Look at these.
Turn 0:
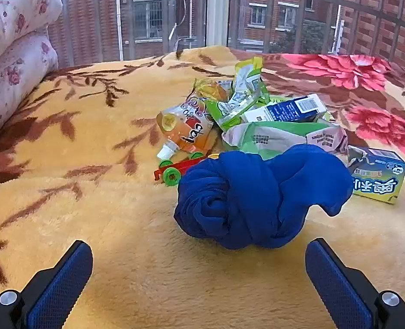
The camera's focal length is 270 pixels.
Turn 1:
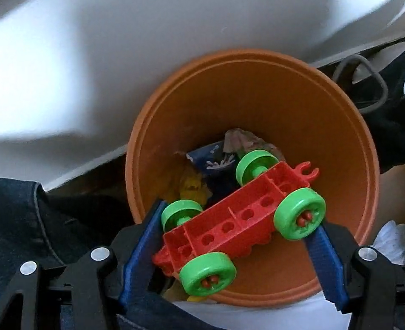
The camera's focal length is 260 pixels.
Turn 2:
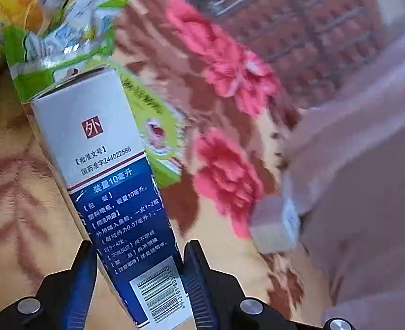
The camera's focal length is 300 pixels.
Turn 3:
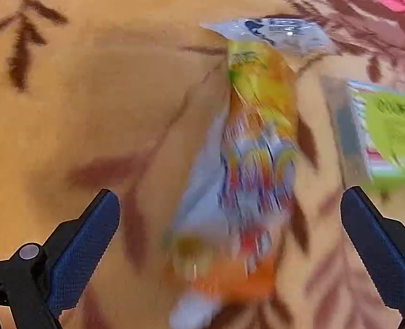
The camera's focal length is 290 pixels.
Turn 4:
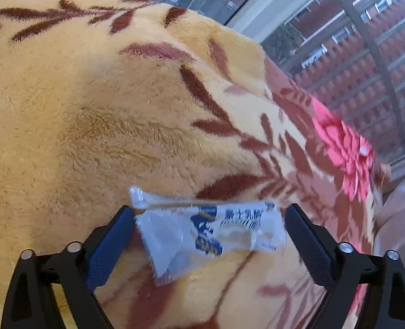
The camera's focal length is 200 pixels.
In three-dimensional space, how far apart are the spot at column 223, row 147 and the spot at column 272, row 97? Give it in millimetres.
146 millimetres.
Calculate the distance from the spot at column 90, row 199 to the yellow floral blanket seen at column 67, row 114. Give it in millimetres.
61 millimetres.
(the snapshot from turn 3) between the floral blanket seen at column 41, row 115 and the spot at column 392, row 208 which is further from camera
The spot at column 392, row 208.
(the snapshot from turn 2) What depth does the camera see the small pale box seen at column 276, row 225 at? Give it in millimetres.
435 millimetres.
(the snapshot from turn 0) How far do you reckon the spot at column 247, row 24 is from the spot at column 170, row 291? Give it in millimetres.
768 millimetres.
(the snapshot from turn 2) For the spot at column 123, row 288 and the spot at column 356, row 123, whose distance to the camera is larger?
The spot at column 356, row 123.
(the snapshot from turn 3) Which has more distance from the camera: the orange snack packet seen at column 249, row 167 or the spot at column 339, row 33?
The spot at column 339, row 33.
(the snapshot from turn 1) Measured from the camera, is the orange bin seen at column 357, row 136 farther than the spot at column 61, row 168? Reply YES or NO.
NO.
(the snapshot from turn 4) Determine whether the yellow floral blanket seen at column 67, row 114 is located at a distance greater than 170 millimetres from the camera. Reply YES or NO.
NO.
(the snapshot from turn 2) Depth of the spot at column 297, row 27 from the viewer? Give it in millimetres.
781 millimetres.
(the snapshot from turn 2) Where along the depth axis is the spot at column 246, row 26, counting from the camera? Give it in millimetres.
753 millimetres.
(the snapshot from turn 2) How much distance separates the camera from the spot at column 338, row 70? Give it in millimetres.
939 millimetres.
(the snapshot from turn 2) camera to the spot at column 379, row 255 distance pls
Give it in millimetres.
672 millimetres.
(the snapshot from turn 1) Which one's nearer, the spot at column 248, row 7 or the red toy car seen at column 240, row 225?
The red toy car seen at column 240, row 225.
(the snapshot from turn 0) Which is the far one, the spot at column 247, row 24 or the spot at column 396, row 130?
The spot at column 247, row 24.
